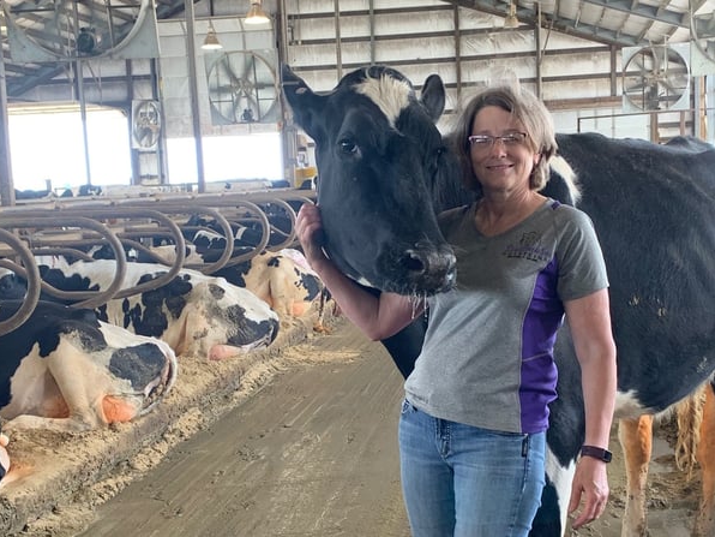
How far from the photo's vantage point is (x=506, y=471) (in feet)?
4.64

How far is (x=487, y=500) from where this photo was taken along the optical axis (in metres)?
1.41

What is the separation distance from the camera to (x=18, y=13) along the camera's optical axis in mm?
6378

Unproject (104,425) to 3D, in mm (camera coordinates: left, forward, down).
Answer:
(1271, 3891, 791)

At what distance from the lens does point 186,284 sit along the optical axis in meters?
5.33

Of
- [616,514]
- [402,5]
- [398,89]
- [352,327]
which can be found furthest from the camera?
[402,5]

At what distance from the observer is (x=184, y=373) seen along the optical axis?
4.93 m

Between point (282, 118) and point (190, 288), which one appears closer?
point (190, 288)

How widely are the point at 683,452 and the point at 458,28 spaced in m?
17.2

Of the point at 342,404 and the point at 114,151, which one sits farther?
the point at 114,151

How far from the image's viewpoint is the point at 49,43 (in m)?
6.73

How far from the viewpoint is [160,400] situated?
4170 millimetres

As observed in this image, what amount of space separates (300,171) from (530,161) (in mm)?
10833

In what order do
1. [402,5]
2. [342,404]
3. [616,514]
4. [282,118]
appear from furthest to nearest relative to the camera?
[402,5] → [282,118] → [342,404] → [616,514]

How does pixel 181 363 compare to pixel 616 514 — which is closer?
pixel 616 514

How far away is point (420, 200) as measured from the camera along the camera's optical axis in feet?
5.71

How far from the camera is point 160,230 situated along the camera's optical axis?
19.1ft

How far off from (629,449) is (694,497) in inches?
20.2

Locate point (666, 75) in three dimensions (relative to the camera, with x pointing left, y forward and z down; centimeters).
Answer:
(-472, 1182, -295)

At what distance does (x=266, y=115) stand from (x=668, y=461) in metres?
11.1

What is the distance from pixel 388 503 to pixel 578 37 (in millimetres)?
18115

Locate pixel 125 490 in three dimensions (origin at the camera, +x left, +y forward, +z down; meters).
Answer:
(1.06, 3.54, 1.02)

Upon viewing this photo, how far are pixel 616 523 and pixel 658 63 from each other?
34.3ft
